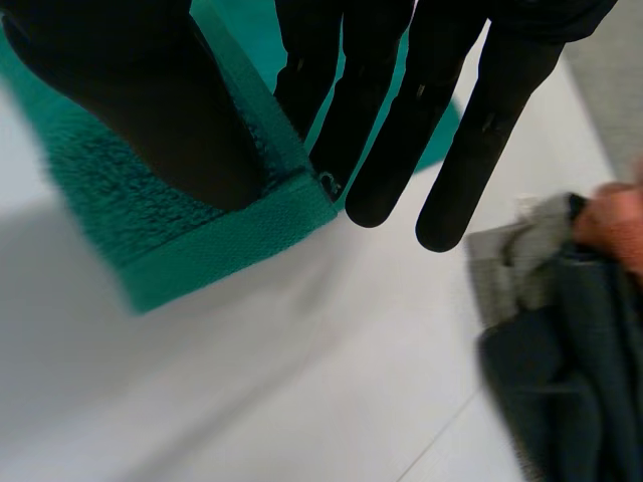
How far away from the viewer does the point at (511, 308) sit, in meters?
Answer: It's about 0.276 m away.
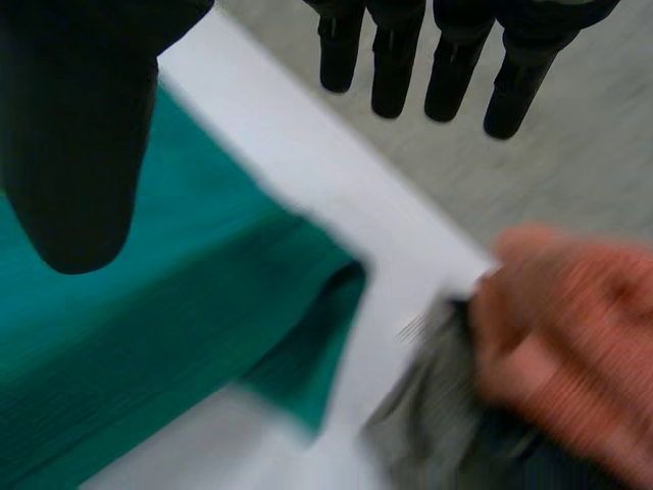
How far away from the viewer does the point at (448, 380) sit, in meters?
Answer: It's about 0.227 m away.
